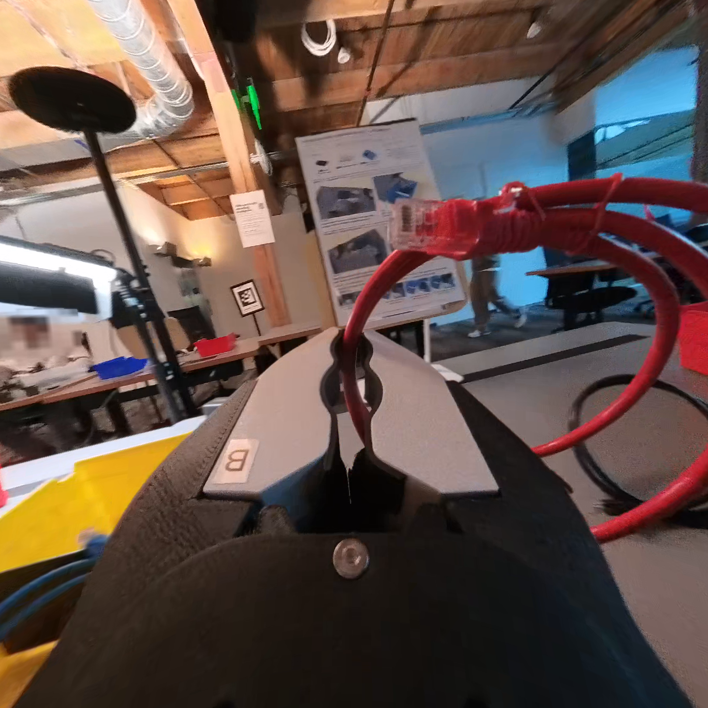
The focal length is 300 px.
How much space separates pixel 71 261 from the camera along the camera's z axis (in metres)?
0.541

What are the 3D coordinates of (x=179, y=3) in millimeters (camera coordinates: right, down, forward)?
(-818, -1645, 1394)

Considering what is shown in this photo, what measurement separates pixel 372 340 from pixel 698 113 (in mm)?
5340

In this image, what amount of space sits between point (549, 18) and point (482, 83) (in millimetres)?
899

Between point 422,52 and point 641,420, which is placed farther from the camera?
point 422,52

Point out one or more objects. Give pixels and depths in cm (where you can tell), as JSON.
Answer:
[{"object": "grey table", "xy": [536, 406], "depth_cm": 47.2}, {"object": "red ethernet cord", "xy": [667, 313]}, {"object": "red zip tie", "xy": [532, 198]}, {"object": "clear plug", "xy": [412, 226]}, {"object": "black cable", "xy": [582, 460]}]

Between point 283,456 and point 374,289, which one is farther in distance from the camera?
point 374,289

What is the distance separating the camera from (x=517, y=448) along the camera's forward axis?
0.073 m

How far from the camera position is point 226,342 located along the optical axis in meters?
1.961

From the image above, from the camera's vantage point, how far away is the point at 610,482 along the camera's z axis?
0.267 meters

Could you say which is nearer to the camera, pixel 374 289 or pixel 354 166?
pixel 374 289

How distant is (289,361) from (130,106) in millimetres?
1864

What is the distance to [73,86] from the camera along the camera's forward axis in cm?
113.1

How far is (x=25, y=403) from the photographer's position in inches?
64.67

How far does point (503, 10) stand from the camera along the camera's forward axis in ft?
10.483

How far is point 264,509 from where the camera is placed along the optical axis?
62 mm

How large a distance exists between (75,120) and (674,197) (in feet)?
6.492

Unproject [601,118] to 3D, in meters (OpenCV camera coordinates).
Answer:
(3.479, -3.308, 4.180)
